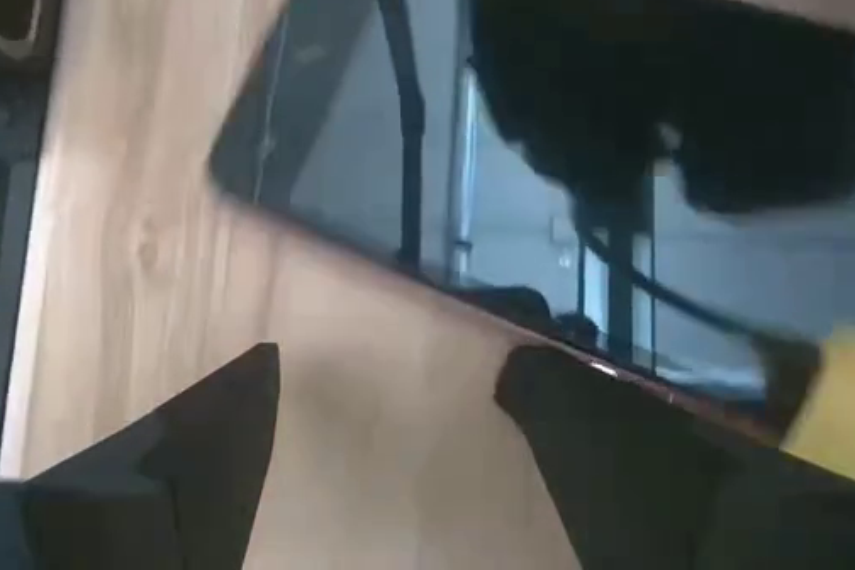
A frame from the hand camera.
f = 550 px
[INFO] gap fingertips the black smartphone at column 575, row 136 (cm): 5.5
